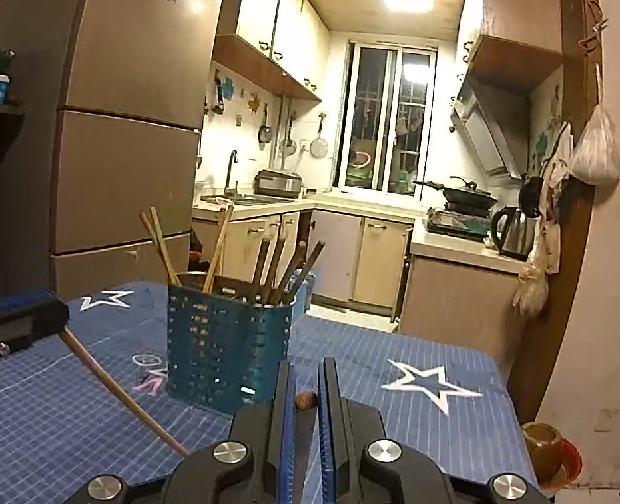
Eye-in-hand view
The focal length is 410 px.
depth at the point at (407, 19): 2731 millimetres
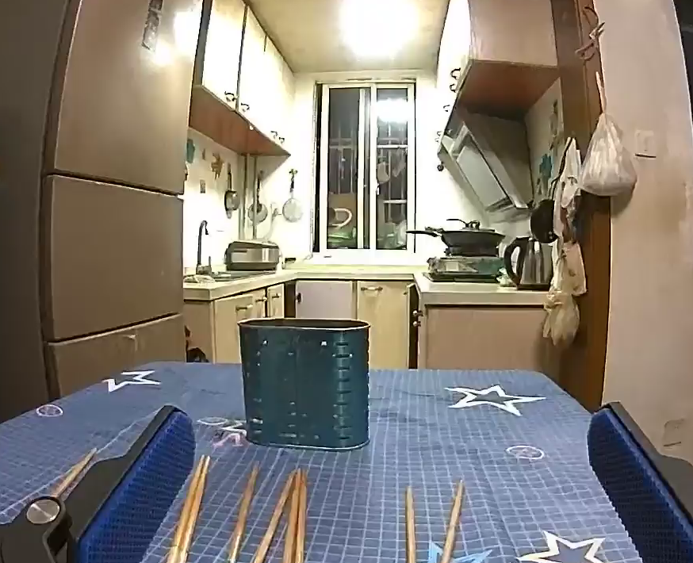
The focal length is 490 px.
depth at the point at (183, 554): 303 millimetres
